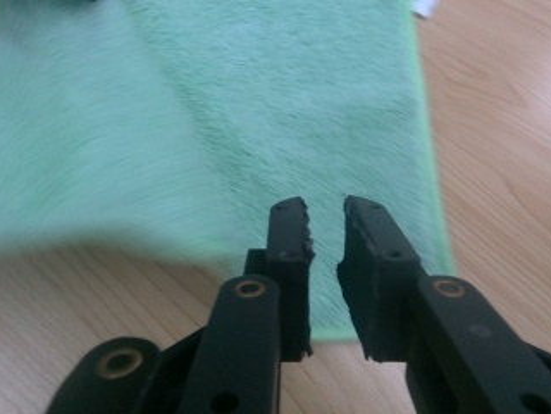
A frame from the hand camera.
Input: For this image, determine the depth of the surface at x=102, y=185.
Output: 18.1 cm
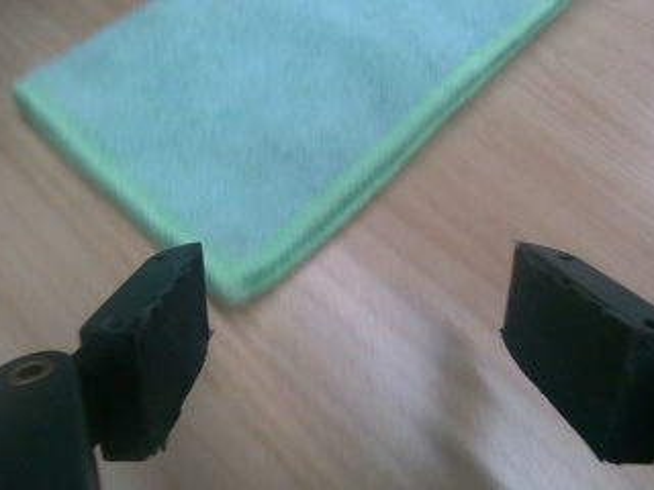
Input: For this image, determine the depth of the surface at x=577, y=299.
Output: 7.6 cm
